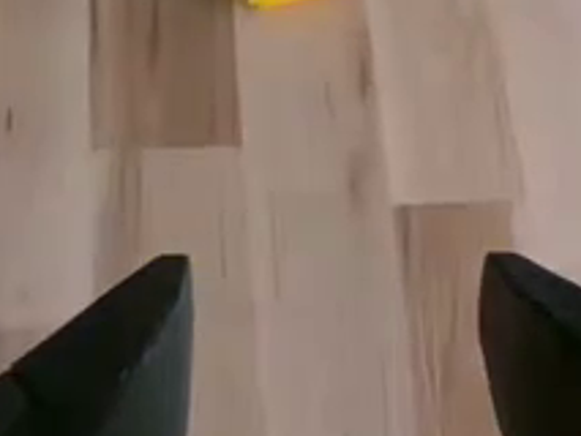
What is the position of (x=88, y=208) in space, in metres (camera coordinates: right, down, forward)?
(-0.056, -0.003, 0.245)

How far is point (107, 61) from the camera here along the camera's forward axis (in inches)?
10.09

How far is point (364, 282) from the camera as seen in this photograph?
25.9cm

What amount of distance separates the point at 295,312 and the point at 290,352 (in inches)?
0.45

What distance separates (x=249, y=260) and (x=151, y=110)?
0.05 meters

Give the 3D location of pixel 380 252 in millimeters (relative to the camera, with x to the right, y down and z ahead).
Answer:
(26, 10, 263)

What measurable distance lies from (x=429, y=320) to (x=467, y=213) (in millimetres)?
36

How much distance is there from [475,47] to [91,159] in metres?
0.13

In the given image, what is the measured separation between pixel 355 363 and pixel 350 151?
0.06 m

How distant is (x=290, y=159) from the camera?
26.3cm

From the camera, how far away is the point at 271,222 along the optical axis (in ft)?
0.84

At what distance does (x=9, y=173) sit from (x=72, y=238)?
25 millimetres

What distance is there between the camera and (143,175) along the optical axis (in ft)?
0.82

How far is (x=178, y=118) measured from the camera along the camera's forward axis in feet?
0.84

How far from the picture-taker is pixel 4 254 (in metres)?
0.24

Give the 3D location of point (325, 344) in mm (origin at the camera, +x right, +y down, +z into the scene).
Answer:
(10, 35, 252)

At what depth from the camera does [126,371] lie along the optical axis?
7.5 cm

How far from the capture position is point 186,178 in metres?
0.25
